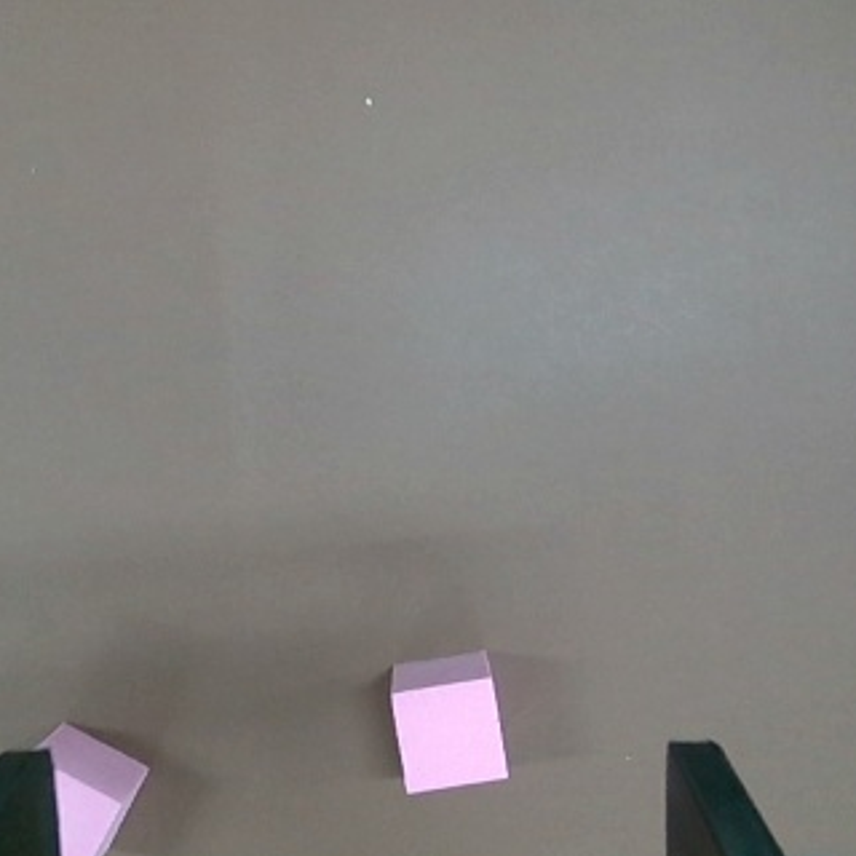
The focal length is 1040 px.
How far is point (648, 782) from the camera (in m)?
0.661
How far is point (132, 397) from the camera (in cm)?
66.5
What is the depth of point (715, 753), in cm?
14.4
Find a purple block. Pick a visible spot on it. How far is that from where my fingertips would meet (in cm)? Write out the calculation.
Where the fingertips would meet: pixel (363, 763), depth: about 16.4 cm
Purple block: pixel (440, 696), depth: about 60.2 cm
Ahead = object depth - fingertip depth = 60.2 - 16.4 = 43.8 cm
Right of the fingertips: about 1.6 cm
Down from the fingertips: about 12.1 cm
Distance = sqrt(ahead^2 + right^2 + down^2) = sqrt(43.8^2 + 1.6^2 + 12.1^2) = 45.5 cm
